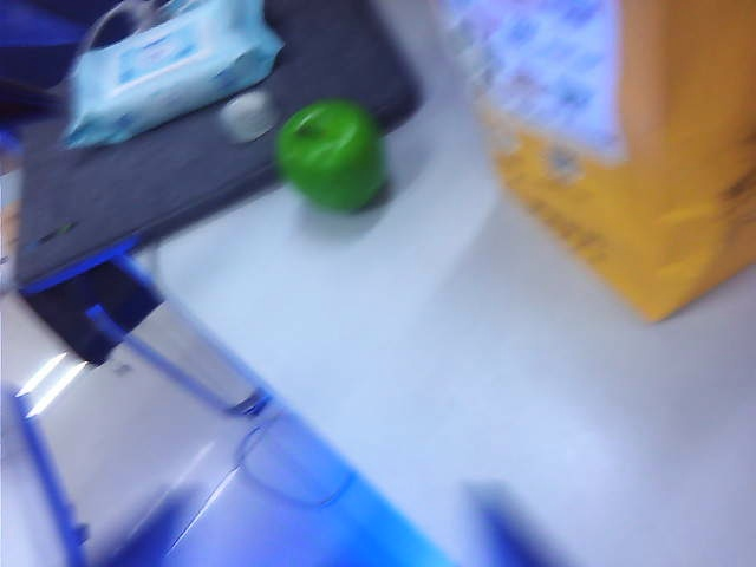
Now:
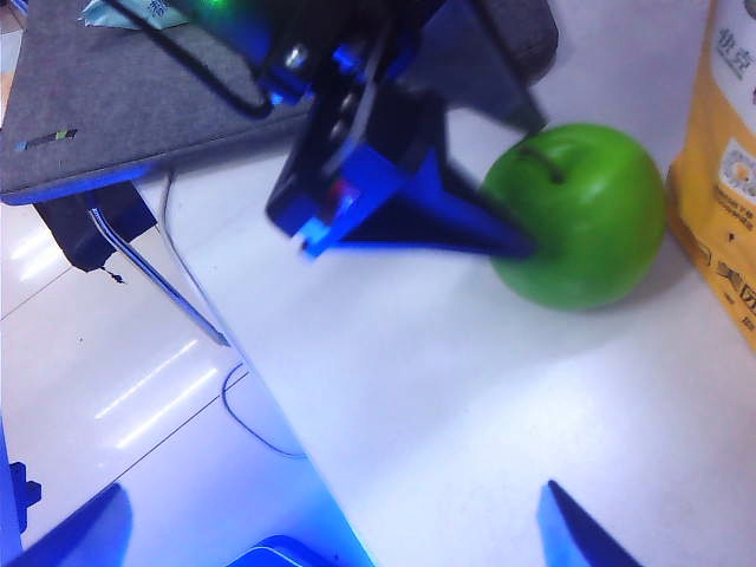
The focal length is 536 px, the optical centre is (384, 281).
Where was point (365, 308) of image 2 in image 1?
[314, 300]
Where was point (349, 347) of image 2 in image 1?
[306, 329]
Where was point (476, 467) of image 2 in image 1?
[406, 384]
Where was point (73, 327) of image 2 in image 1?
[92, 432]
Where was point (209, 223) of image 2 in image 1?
[189, 270]
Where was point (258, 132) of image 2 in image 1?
[215, 195]
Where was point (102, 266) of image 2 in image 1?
[111, 358]
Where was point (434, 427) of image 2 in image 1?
[373, 366]
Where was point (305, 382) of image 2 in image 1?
[277, 361]
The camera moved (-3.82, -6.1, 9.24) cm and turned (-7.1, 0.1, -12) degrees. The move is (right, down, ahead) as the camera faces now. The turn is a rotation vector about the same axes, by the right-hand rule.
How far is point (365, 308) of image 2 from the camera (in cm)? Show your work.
Match in image 1: (314, 300)
Lens distortion: small
Without the rotation = (314, 300) rotated by (7.1, -0.1, 12) degrees = (317, 219)
Shift in y = 219 − 308 = -89 px
Pixels from centre = 219 − 281 = -62 px
Depth = (focal length × move down − pixels from centre × move ahead) ÷ shift = (536 × (-6.1) − (-62) × 9.24) ÷ (-89) = (-3269.6 − (-572.88)) ÷ (-89) = -2696.72 ÷ (-89) = 30.3 cm
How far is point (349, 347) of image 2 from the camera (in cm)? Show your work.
Match in image 1: (306, 329)
Lens distortion: small
Without the rotation = (306, 329) rotated by (7.1, -0.1, 12) degrees = (304, 246)
Shift in y = 246 − 347 = -101 px
Pixels from centre = 246 − 281 = -35 px
Depth = (focal length × move down − pixels from centre × move ahead) ÷ shift = (536 × (-6.1) − (-35) × 9.24) ÷ (-101) = (-3269.6 − (-323.4)) ÷ (-101) = -2946.2 ÷ (-101) = 29.2 cm
